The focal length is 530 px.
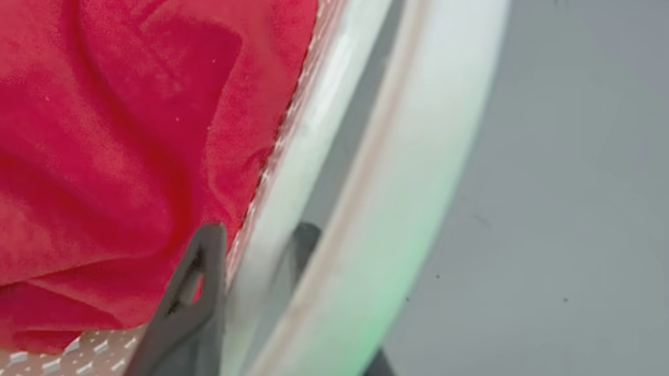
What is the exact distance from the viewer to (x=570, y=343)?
26.5 cm

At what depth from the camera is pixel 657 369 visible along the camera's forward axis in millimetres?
264

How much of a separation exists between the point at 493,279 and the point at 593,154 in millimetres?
77

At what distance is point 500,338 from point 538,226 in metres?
0.056

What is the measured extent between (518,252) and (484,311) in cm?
3.2

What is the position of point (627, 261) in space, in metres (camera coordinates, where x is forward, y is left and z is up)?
(0.271, -0.136, -0.035)

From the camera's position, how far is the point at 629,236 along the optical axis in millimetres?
273

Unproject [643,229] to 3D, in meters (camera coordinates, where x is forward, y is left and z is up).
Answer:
(0.274, -0.144, -0.020)

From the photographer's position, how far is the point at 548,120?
10.81 inches

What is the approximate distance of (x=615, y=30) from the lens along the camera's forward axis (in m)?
0.282

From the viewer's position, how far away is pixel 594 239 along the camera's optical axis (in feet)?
0.891

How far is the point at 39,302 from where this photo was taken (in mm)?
182

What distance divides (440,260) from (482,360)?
0.050 m

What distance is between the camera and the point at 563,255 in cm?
26.9

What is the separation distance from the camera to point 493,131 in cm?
27.2

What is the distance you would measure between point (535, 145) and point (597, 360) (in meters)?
0.104

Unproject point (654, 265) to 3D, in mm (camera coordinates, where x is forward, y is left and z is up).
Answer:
(272, -148, -37)
